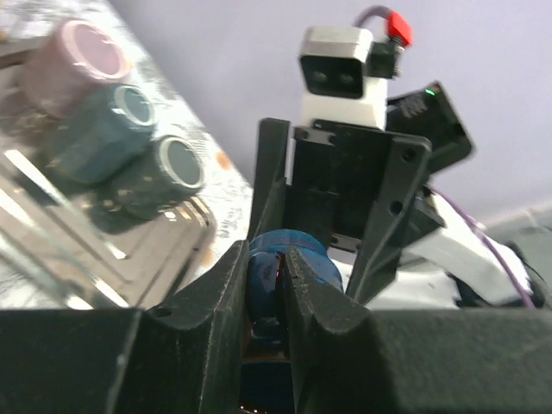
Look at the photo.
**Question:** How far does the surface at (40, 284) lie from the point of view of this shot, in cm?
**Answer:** The camera is 32.1cm from the surface at (40, 284).

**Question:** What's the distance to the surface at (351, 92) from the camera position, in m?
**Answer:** It's roughly 0.220m from the lens.

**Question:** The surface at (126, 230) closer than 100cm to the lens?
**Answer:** yes

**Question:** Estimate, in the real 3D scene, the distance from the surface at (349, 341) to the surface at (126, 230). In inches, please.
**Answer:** roughly 17.0in

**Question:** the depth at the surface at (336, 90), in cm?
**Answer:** I'd say 22.3cm.

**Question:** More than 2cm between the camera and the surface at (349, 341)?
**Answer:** yes

